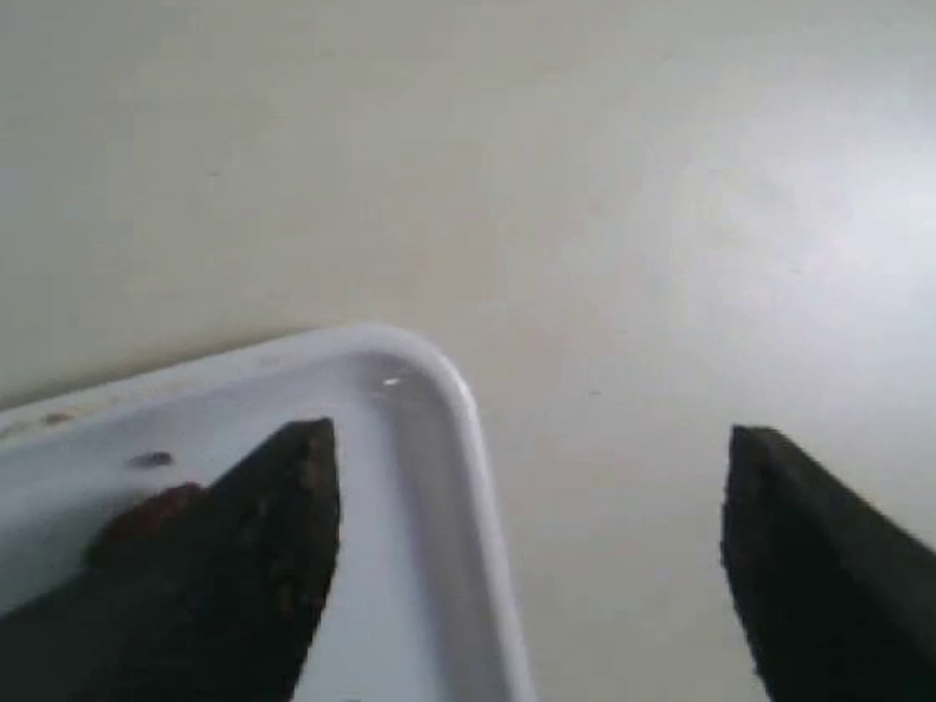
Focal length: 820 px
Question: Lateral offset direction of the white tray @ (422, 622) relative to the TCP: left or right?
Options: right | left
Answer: left

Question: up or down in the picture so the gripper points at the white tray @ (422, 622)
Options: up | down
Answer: down

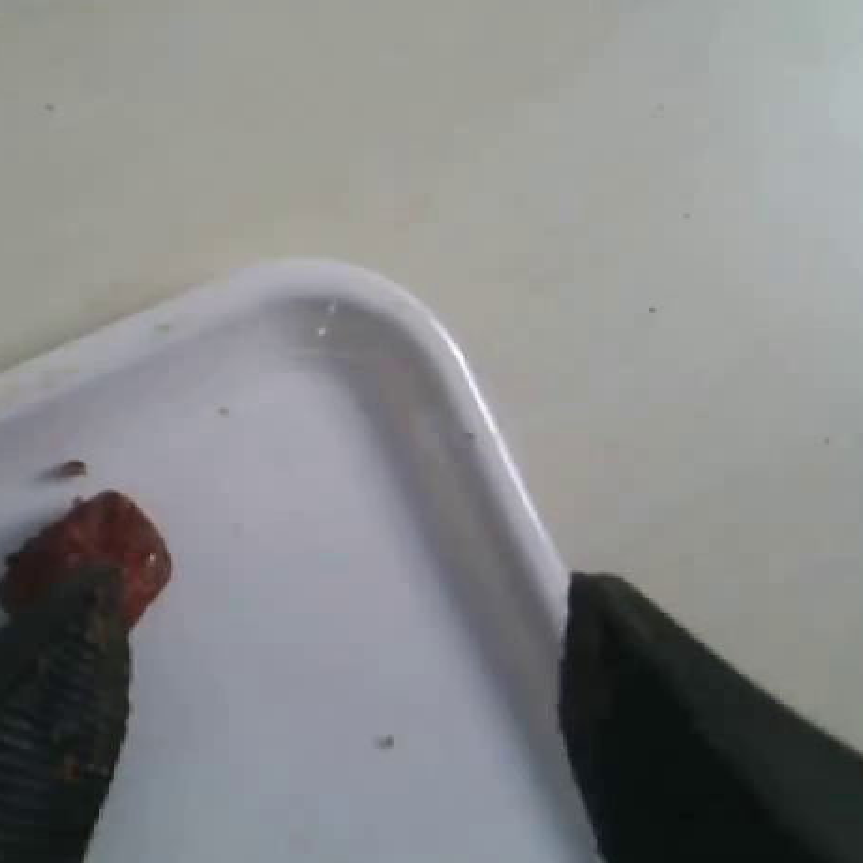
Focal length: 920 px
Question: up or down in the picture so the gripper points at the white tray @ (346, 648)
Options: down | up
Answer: down

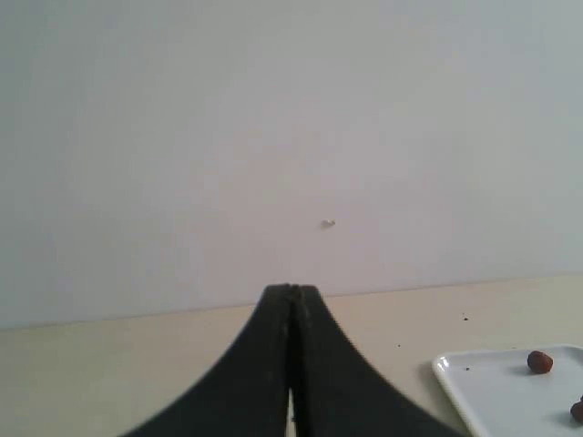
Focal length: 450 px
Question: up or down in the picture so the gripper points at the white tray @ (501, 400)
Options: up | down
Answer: down

